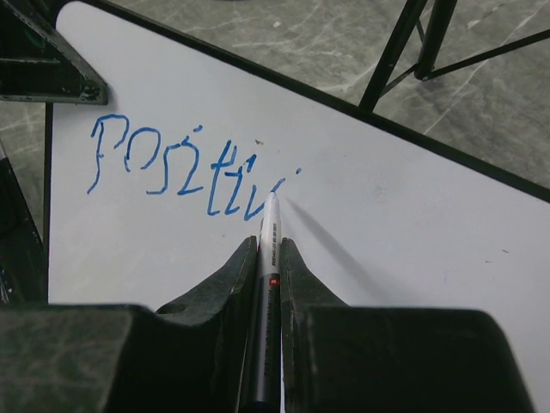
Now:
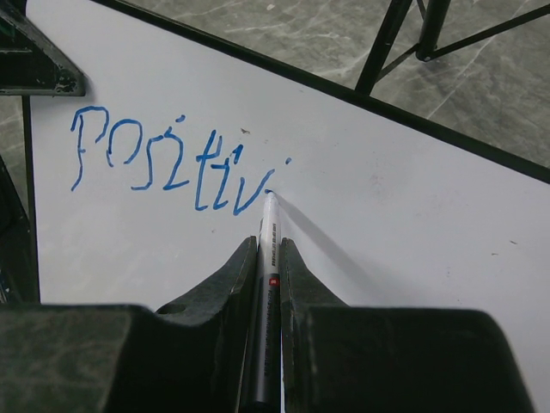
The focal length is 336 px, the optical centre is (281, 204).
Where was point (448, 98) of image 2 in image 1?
[444, 116]
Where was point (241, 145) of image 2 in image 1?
[254, 155]
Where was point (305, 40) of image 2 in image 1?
[309, 57]
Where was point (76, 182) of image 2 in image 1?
[92, 186]
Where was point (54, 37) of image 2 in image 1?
[82, 50]
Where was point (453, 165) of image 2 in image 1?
[450, 178]
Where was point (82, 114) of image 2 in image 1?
[103, 122]
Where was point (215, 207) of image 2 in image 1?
[226, 213]
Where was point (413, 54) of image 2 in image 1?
[412, 74]
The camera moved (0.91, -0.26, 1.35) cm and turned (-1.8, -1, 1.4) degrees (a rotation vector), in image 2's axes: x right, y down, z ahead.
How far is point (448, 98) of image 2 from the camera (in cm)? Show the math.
Match in image 1: (444, 116)
Lens distortion: small
Corrected for the turn = (444, 116) rotated by (1.8, 1, -1.4) degrees = (450, 100)
Parallax in x = 450 − 448 = 2 px, too small to triangulate
Estimated depth ≈ 36.6 cm
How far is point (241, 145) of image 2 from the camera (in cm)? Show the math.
Match in image 1: (254, 155)
Lens distortion: small
Corrected for the turn = (254, 155) rotated by (1.8, 1, -1.4) degrees = (258, 145)
Parallax in x = 258 − 241 = 17 px
Pixels from centre = 258 − 281 = -23 px
Depth = (focal length × move right − pixels from centre × move ahead) ÷ parallax = (336 × 0.91 − (-23) × 1.35) ÷ 17 = (305.76 − (-31.05)) ÷ 17 = 336.81 ÷ 17 = 19.8 cm
